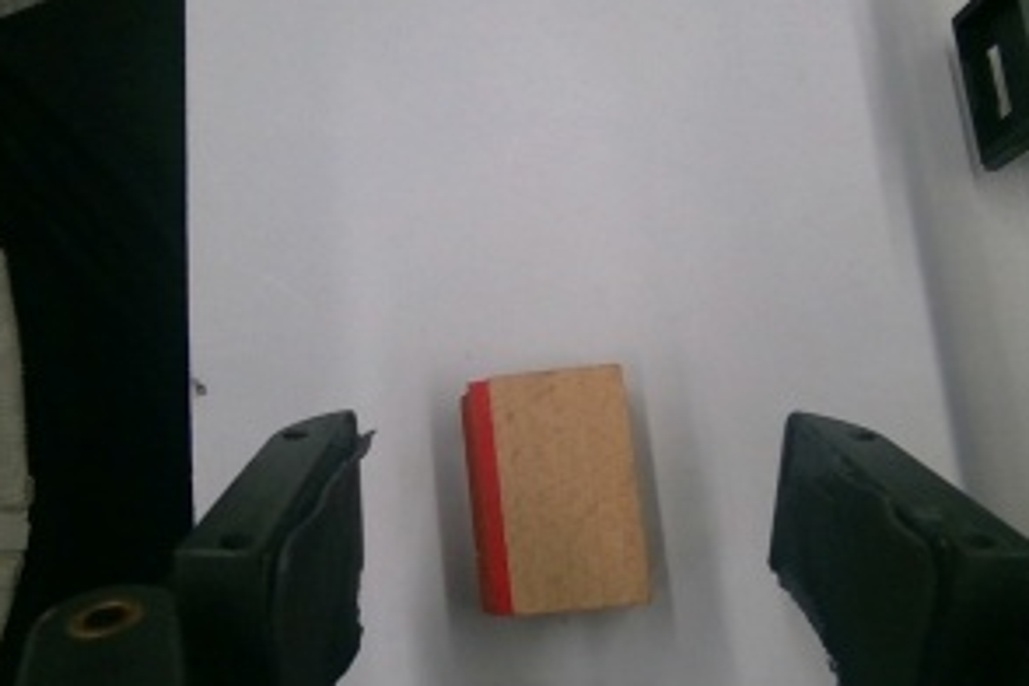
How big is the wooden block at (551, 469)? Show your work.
Real span ≈ 3.5 cm
Endpoints: (541, 372), (568, 612)
Span in the image = √((568 - 541)² + (612 - 372)²) = 242 px
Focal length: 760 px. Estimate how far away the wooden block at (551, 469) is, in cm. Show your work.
Depth = focal length · real span / span in the image = 760 · 3.5 / 242 = 11.0 cm
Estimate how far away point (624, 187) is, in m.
0.133
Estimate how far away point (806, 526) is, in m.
0.090
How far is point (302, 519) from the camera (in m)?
0.072
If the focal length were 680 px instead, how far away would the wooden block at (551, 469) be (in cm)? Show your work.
Depth = focal length · real span / span in the image = 680 · 3.5 / 242 = 9.8 cm
